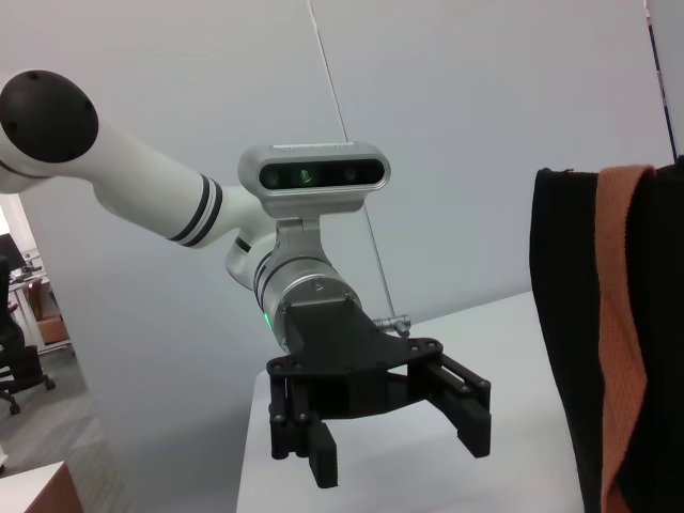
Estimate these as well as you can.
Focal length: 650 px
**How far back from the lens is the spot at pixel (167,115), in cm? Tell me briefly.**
In this image, the depth of the spot at pixel (167,115) is roughly 77.5 cm.

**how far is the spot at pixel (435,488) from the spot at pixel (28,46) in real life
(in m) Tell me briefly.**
Straight-line distance, the spot at pixel (28,46) to the spot at pixel (435,488): 0.658 m.

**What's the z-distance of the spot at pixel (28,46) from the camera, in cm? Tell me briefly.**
The spot at pixel (28,46) lies at roughly 74.9 cm from the camera.

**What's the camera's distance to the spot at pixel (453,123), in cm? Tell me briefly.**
In camera coordinates, the spot at pixel (453,123) has a depth of 80.8 cm.

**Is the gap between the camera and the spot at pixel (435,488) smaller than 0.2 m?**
no

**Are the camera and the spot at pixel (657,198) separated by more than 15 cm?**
yes

